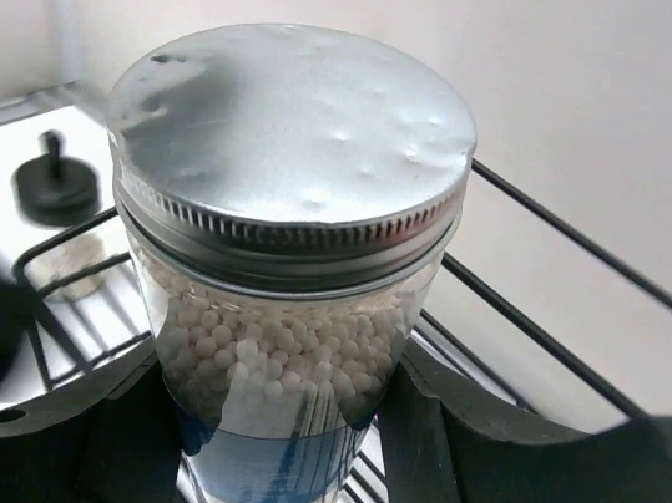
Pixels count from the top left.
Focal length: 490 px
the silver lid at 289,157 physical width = 4.9 cm
